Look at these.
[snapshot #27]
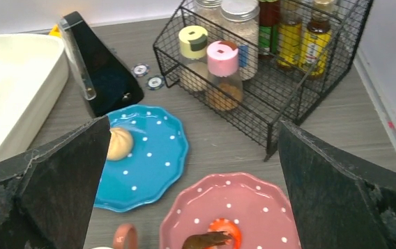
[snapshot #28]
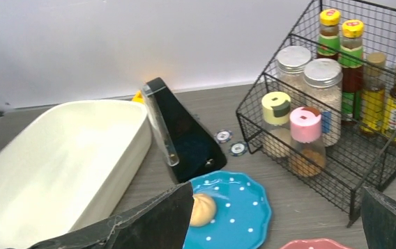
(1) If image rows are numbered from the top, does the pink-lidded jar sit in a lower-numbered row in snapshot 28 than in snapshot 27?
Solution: no
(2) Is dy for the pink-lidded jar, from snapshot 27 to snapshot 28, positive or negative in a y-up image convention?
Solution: negative
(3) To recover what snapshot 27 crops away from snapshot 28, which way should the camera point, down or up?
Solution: up
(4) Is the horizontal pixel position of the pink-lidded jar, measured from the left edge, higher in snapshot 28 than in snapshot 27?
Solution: yes
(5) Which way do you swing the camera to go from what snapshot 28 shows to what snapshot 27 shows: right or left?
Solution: right
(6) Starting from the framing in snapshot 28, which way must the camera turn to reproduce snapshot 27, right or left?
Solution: right
